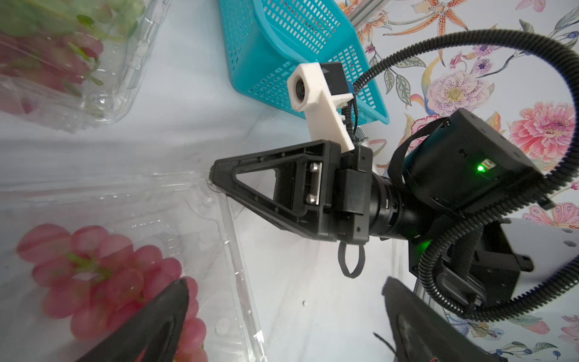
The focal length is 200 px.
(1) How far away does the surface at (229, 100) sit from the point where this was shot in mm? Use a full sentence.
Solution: The surface at (229, 100) appears at a camera distance of 268 millimeters.
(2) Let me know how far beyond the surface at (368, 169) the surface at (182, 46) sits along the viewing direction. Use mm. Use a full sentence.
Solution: In this image, the surface at (182, 46) is behind the surface at (368, 169) by roughly 111 millimeters.
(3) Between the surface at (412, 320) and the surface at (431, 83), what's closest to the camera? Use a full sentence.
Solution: Between the surface at (412, 320) and the surface at (431, 83), the one closer to the camera is the surface at (412, 320).
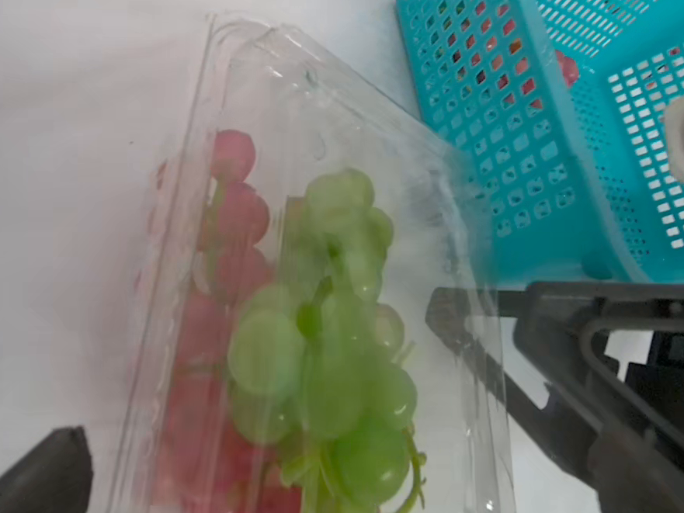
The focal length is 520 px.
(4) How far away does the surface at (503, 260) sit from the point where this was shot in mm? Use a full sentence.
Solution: The surface at (503, 260) appears at a camera distance of 271 millimeters.
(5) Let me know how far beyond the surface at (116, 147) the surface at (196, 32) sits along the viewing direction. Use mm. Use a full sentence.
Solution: In this image, the surface at (196, 32) is behind the surface at (116, 147) by roughly 35 millimeters.
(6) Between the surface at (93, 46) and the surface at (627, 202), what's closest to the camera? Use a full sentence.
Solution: Between the surface at (93, 46) and the surface at (627, 202), the one closer to the camera is the surface at (93, 46).
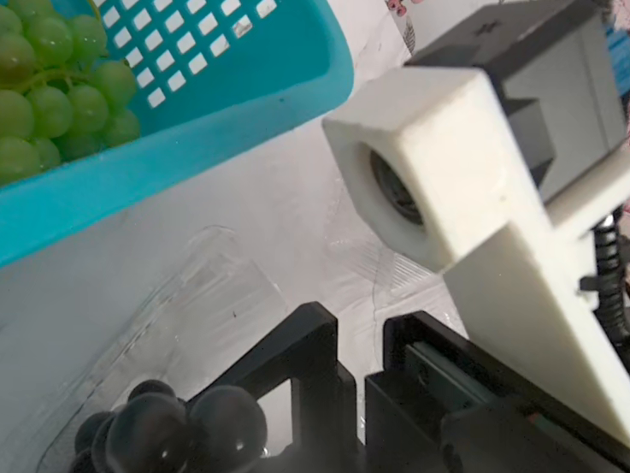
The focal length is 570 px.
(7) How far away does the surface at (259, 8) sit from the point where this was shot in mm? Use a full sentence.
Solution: The surface at (259, 8) appears at a camera distance of 253 millimeters.
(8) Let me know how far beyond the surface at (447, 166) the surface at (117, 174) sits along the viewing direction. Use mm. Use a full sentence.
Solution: In this image, the surface at (117, 174) is behind the surface at (447, 166) by roughly 37 millimeters.
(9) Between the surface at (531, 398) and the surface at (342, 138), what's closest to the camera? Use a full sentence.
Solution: Between the surface at (531, 398) and the surface at (342, 138), the one closer to the camera is the surface at (342, 138).
